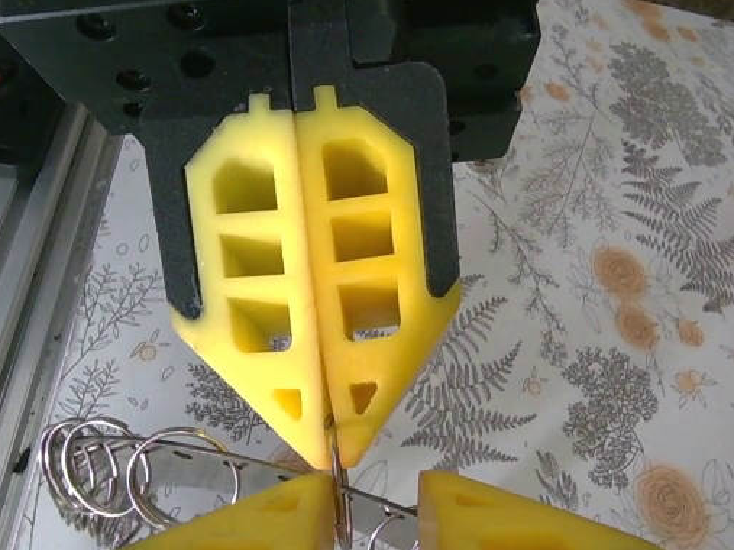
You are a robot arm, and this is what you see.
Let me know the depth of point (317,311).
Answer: The camera is 98 millimetres from point (317,311).
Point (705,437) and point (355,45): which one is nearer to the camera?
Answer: Point (355,45) is the nearer one.
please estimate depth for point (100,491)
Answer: Depth: 233 millimetres.
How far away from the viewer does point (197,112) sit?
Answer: Close to 100 millimetres.
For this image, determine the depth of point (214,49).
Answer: The depth is 104 millimetres.
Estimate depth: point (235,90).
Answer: That's 101 millimetres.
